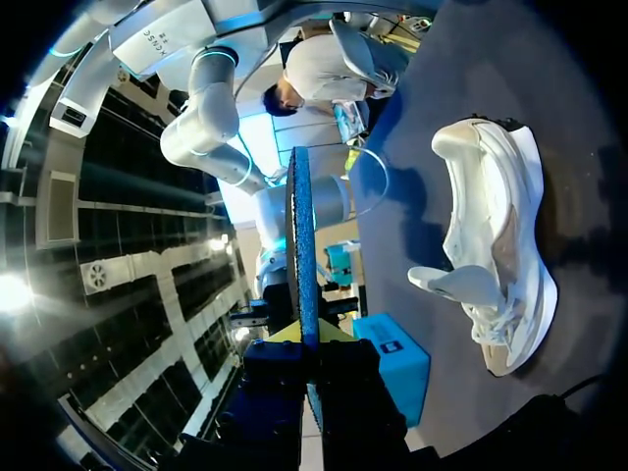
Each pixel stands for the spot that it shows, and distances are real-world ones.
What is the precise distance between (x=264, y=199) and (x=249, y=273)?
2330 mm

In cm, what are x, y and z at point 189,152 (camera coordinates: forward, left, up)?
(36.8, 26.8, 19.2)

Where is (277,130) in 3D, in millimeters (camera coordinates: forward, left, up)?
(1743, 331, 1028)

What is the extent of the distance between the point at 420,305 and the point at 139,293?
454.1 cm

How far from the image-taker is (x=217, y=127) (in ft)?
1.11

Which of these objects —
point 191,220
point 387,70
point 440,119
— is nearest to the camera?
point 440,119

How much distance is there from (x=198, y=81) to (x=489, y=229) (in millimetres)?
602

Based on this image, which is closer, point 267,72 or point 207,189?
point 267,72

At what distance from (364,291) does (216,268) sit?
16.644 feet

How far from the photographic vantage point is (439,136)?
5.53 inches

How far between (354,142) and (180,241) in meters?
4.71

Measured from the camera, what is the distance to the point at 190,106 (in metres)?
0.32

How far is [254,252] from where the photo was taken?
96.18 inches

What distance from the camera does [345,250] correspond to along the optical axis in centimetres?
177.7

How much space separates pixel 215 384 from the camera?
166.74 inches

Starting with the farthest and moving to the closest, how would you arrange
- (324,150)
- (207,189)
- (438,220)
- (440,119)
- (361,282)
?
(207,189) > (324,150) > (361,282) > (438,220) > (440,119)

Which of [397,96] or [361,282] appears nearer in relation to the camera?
[397,96]

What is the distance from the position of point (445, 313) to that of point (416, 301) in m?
0.14

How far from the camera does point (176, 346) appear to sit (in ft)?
11.33

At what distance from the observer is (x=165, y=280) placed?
12.316 ft

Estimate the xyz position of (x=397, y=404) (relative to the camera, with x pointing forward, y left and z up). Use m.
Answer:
(0.387, -0.226, -0.436)

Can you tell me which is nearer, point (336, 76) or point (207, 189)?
point (336, 76)

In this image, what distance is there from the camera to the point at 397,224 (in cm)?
54.9
